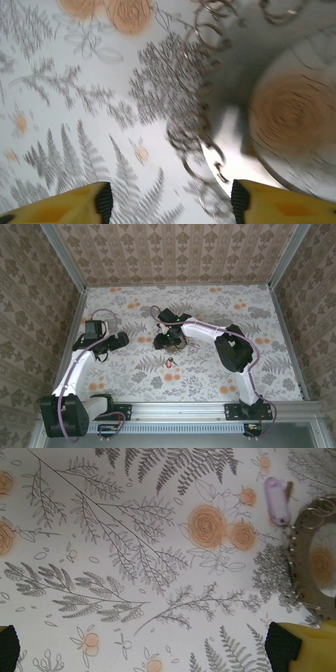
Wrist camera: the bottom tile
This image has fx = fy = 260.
Can u tell how long the small lilac tag at (277, 500) is
Answer in a sentence.

I'd guess 5.0 centimetres.

Tell me the distance between the camera and the small lilac tag at (277, 500). Tell me briefly.

Looks like 26.2 centimetres.

